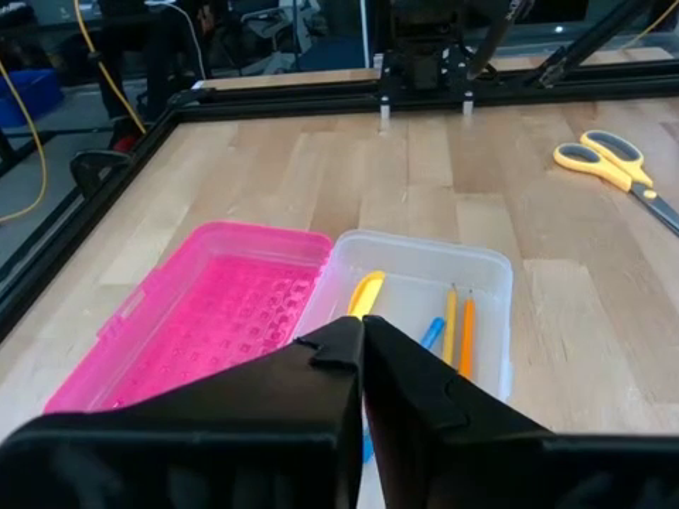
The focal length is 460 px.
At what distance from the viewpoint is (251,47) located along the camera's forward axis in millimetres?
2975

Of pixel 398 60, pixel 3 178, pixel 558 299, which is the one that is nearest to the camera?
pixel 558 299

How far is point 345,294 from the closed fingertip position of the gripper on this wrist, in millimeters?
258

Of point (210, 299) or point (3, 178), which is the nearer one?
point (210, 299)

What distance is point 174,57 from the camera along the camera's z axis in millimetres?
1964

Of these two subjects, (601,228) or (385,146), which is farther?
(385,146)

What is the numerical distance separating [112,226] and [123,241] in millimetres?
36

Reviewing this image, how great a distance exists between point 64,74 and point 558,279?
3966mm

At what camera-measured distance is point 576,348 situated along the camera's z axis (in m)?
0.321

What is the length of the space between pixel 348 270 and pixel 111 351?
0.631 ft

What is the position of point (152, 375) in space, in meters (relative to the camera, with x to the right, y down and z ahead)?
(-0.138, 0.089, 0.326)

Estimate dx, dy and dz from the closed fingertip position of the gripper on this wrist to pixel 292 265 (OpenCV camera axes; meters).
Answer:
(-0.046, -0.011, 0.298)

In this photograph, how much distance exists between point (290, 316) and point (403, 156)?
0.266m

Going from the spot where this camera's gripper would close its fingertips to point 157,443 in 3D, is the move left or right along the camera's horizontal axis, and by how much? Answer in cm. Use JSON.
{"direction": "left", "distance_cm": 1.7}

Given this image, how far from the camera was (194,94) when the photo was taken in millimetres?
713

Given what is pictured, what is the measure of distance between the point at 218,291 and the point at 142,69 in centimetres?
234.6

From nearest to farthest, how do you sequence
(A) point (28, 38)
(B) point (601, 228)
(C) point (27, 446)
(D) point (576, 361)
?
(C) point (27, 446) < (D) point (576, 361) < (B) point (601, 228) < (A) point (28, 38)

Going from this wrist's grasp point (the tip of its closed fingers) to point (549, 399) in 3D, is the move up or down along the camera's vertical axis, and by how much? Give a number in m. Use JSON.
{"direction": "down", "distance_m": 0.071}

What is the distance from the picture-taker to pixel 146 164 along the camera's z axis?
58.4 centimetres

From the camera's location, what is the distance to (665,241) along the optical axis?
39.4 cm

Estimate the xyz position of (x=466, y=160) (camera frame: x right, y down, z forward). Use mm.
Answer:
(140, -105, 521)

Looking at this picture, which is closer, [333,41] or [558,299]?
[558,299]

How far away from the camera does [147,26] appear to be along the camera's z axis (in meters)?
1.781

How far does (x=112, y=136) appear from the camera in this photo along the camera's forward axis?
2.683 m

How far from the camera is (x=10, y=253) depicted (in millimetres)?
1943

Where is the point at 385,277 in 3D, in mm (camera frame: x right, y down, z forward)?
(37, 20, 384)

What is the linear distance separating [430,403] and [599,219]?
42.1cm
